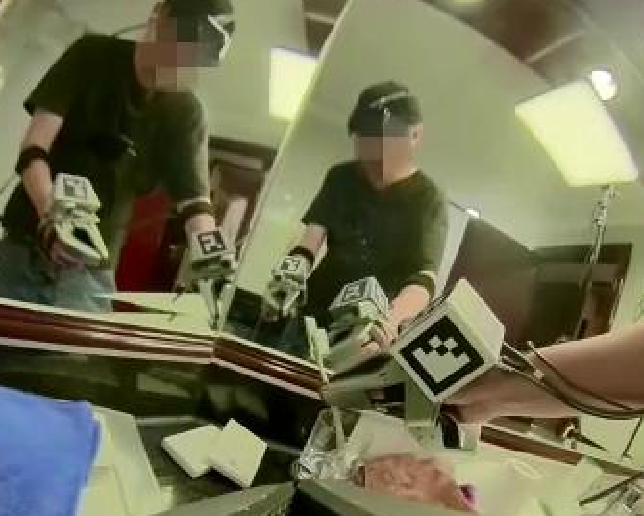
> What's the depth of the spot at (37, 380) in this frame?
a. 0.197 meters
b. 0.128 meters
a. 0.197 meters
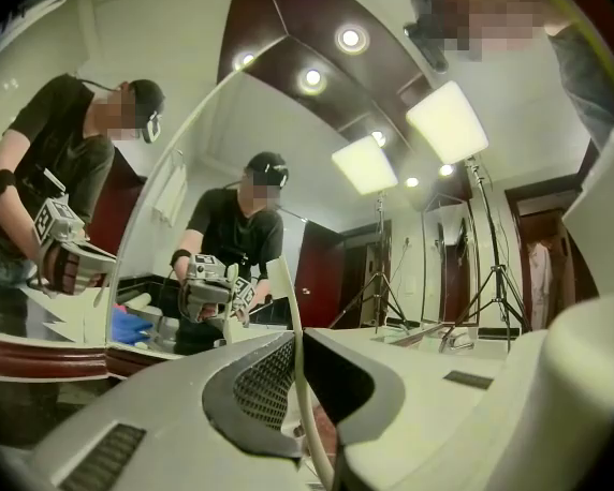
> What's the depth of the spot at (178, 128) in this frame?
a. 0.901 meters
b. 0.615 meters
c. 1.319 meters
b. 0.615 meters
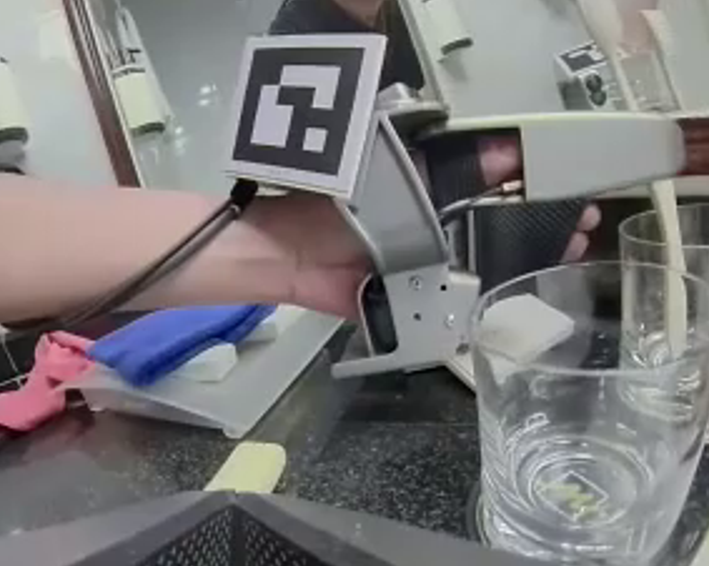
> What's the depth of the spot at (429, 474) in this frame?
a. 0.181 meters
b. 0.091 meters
a. 0.181 meters
